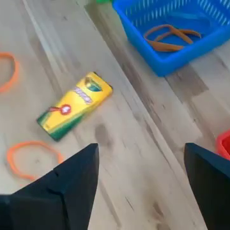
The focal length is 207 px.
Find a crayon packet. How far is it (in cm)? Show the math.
Position in the image: (74, 104)
Opposite edges: (46, 131), (103, 80)
Apparent size = sqrt((103 - 46)**2 + (131 - 80)**2) = 76 px
Physical size ~ 9.7 cm
Distance from the camera = focal length * physical size / apparent size = 207 * 9.7 / 76 = 26.4 cm
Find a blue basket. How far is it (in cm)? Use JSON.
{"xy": [186, 29], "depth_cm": 30.2}
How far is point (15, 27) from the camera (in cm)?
33.4
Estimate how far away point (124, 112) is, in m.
0.27
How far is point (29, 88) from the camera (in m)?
0.29
